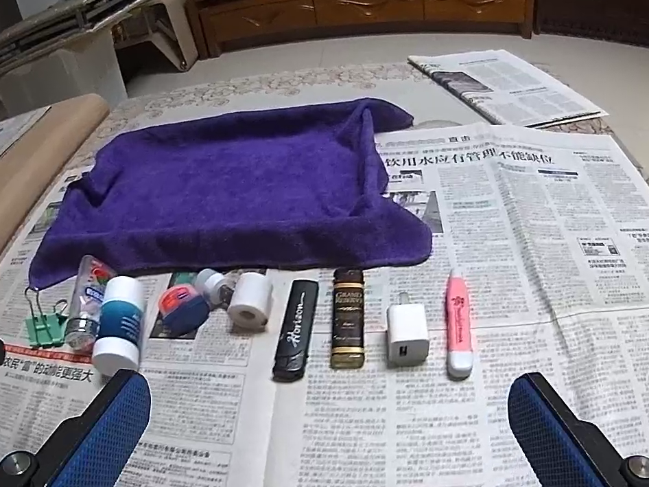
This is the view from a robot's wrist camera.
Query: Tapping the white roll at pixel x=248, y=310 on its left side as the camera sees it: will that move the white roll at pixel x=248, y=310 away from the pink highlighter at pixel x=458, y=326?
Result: no
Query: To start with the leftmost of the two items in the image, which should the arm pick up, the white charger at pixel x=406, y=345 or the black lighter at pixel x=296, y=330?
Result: the black lighter
